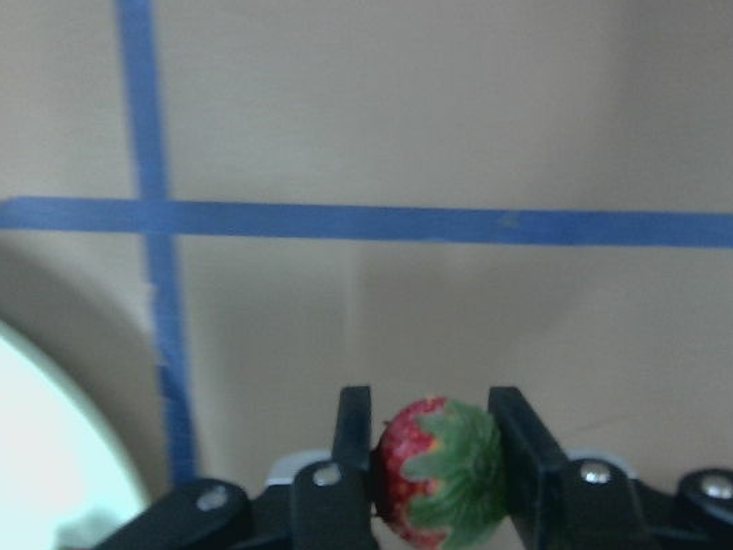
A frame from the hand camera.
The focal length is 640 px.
**Question:** From this vantage point, how far off is the strawberry at column 441, row 472? Answer in cm. Reply in plain English.
**Answer:** 12.6 cm, roughly.

**Question:** Point column 616, row 79 and point column 385, row 347: which one is nearer to the camera? Reply in plain English.
**Answer:** Looks like point column 616, row 79.

**Question:** What distance separates point column 236, row 70 from the camera? Answer in cm. Reply in plain English.
**Answer:** Estimated at 17.2 cm.

**Question:** Point column 223, row 219 closer than 14 cm to the lens? (yes/no)
**Answer:** no

**Question:** What's the depth of point column 537, row 410 in this frame? Answer in cm. Reply in plain English.
**Answer:** Roughly 19.3 cm.

**Question:** What's the camera depth reading for point column 85, row 407? Answer in cm. Reply in plain English.
**Answer:** That's 18.3 cm.

**Question:** Is point column 96, row 418 more than 12 cm from where the picture was taken? (yes/no)
**Answer:** yes

